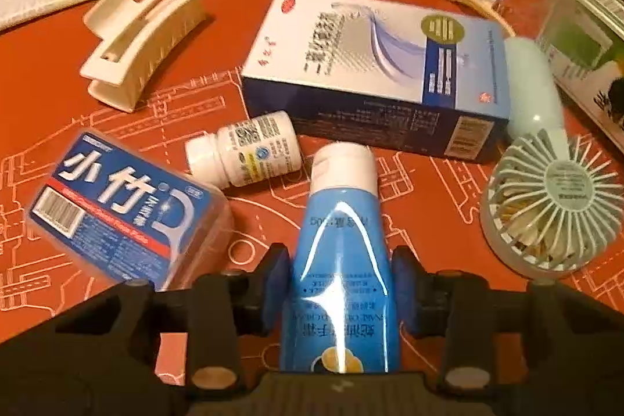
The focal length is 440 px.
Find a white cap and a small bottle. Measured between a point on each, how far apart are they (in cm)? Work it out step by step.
White cap: at (341, 164), depth ≈ 16.5 cm
Small bottle: at (260, 148), depth ≈ 17.8 cm
Offset in the image plane ≈ 3.4 cm
Depth offset = 17.8 - 16.5 = 1.3 cm
Distance = sqrt(offset in the image plane^2 + depth offset^2) = sqrt(3.4^2 + 1.3^2) = 3.6 cm
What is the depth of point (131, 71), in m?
0.204
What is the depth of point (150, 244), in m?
0.147
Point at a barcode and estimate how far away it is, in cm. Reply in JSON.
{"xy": [54, 208], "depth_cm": 15.1}
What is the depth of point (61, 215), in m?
0.150
